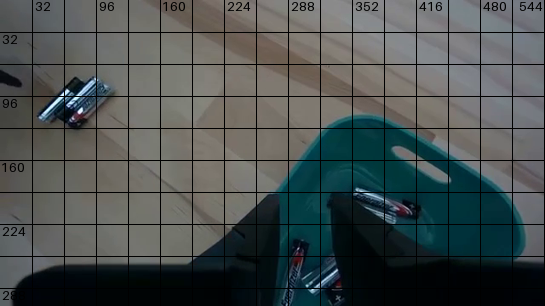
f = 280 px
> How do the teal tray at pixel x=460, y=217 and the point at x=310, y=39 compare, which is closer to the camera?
teal tray at pixel x=460, y=217
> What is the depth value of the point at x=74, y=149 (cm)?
22
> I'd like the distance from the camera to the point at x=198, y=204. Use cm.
20
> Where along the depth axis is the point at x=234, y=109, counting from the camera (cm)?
21
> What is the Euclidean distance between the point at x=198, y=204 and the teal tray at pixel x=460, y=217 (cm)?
16
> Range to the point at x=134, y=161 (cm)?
21
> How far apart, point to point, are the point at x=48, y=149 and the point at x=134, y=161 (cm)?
8
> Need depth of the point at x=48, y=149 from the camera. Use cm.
22
